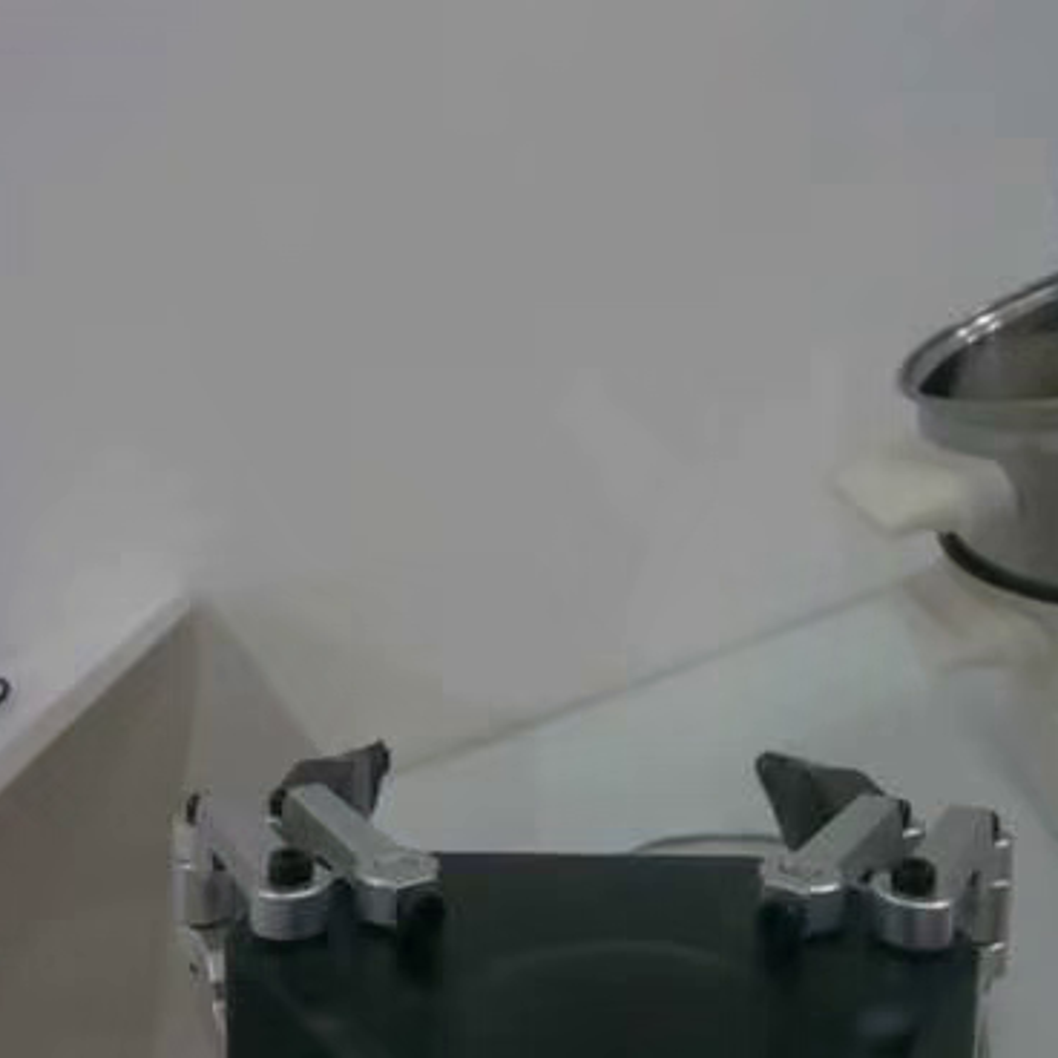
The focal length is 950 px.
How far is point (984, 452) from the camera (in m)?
0.34
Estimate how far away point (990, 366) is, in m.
0.45
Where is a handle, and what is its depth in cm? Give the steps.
Location: (921, 490)
Edges: (838, 490), (1007, 480)
Size in pixels = √((1007 − 838)² + (490 − 480)²) = 169 px
Physical size ≈ 6.6 cm
Depth = focal length × physical size / size in pixels = 950 × 6.6 / 169 = 37.1 cm
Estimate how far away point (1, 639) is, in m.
0.74
